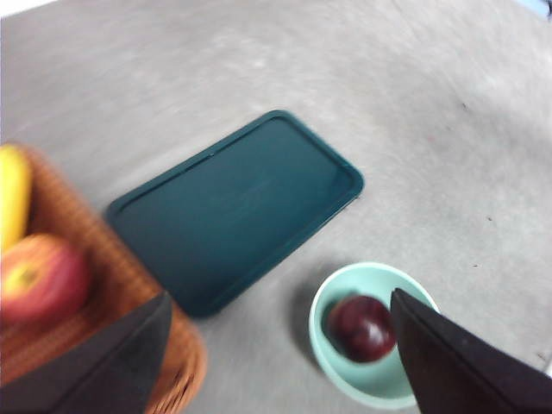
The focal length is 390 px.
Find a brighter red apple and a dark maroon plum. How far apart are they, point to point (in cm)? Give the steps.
Brighter red apple: at (45, 272), depth ~ 29.7 cm
Dark maroon plum: at (359, 328), depth ~ 33.3 cm
Offset in the image plane ~ 25.0 cm
Depth offset = 33.3 - 29.7 = 3.6 cm
Straight-line distance = sqrt(offset in the image plane**2 + depth offset**2) = sqrt(25.0**2 + 3.6**2) = 25.3 cm
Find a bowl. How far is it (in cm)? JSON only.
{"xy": [378, 384], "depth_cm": 34.9}
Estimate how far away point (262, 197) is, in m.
0.449
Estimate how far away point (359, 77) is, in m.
0.588
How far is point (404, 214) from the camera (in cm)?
46.8
